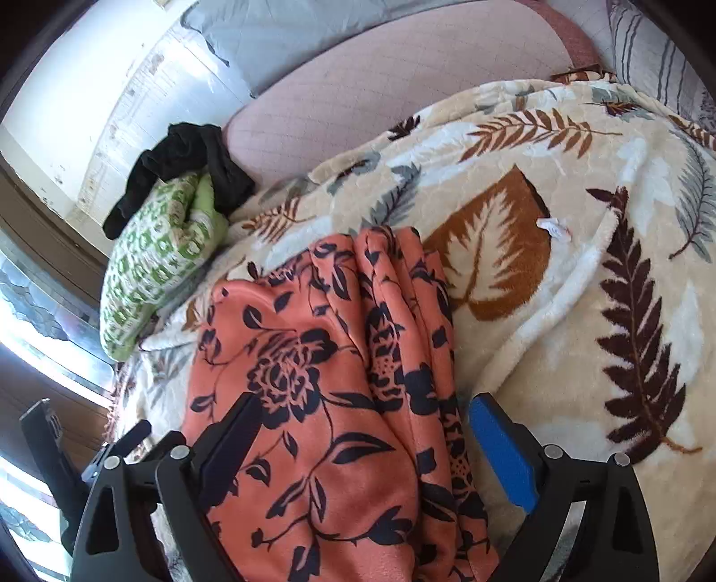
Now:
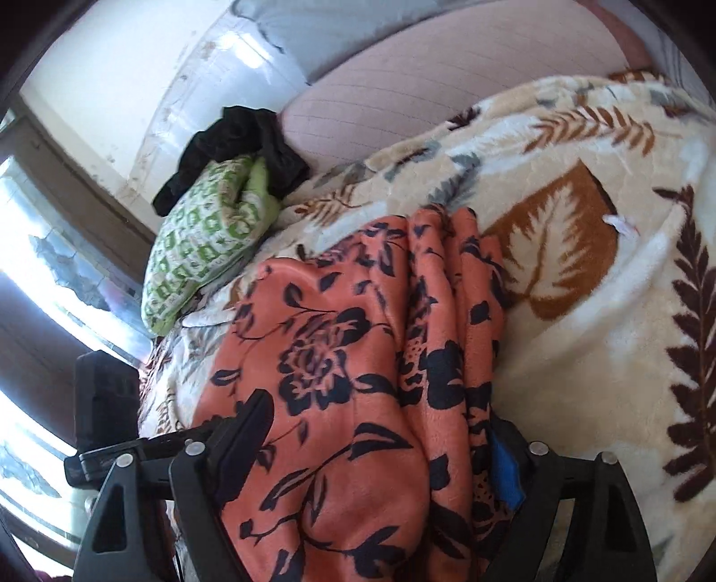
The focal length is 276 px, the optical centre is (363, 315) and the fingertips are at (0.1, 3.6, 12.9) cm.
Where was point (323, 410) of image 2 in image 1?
[302, 422]
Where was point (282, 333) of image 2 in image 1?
[247, 354]
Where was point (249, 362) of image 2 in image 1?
[221, 386]
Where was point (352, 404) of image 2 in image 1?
[325, 412]
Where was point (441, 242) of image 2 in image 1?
[393, 267]
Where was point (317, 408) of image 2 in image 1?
[296, 421]
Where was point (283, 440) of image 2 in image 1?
[273, 453]
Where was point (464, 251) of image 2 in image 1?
[415, 277]
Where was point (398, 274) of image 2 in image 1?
[353, 296]
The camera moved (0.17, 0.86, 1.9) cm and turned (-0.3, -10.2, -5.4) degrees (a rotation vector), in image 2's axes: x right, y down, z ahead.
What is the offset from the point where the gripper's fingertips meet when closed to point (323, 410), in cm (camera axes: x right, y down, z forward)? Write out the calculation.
In image 1: (302, 422)
Lens distortion: too large to triangulate
Depth by eye ~ 12.9 cm
Right of the camera ~ -1.9 cm
Down from the camera ~ 4.7 cm
From the fingertips = (right, down, depth) - fingertips = (-1.9, 4.7, 12.9) - (0.1, 3.6, 12.9) = (-2.0, 1.1, 0.0) cm
Is that point where the fingertips would close? maybe
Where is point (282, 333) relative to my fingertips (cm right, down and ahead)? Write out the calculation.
In image 1: (247, 354)
Lens distortion: too large to triangulate
Depth by eye ~ 19.2 cm
Right of the camera ~ -5.8 cm
Down from the camera ~ 1.3 cm
From the fingertips = (right, down, depth) - fingertips = (-5.8, 1.3, 19.2) - (0.1, 3.6, 12.9) = (-5.9, -2.3, 6.3) cm
Is that point where the fingertips would close? no
